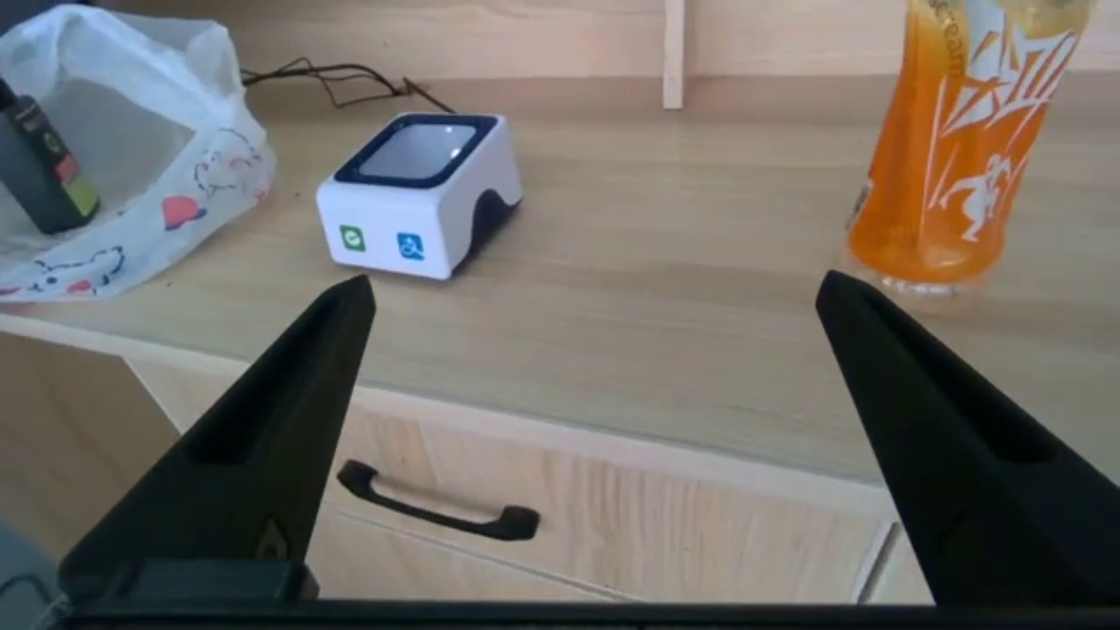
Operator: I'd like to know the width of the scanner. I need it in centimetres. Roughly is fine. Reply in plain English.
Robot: To fit around the scanner, the fingers should spread 14 centimeters.
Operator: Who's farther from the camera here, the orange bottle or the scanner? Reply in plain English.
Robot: Checking the orange bottle against the scanner, the farther from the camera turns out to be the scanner.
